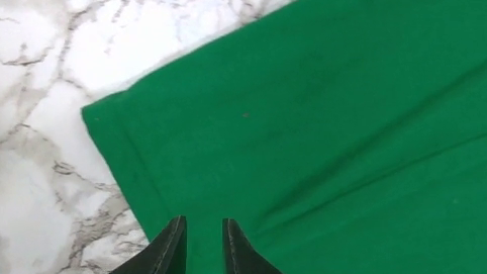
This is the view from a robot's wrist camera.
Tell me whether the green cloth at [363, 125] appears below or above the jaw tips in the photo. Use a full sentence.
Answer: The green cloth at [363, 125] appears above the jaw tips in the photo.
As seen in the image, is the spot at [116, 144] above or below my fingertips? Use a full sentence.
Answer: In the image, the spot at [116, 144] is above the fingertips.
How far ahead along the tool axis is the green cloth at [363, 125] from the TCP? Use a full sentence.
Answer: For the fingertips to be even with the green cloth at [363, 125], the arm must advance 90mm.
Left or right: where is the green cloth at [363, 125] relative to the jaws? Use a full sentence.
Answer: In the photo, the green cloth at [363, 125] is found to the right of the gripper.
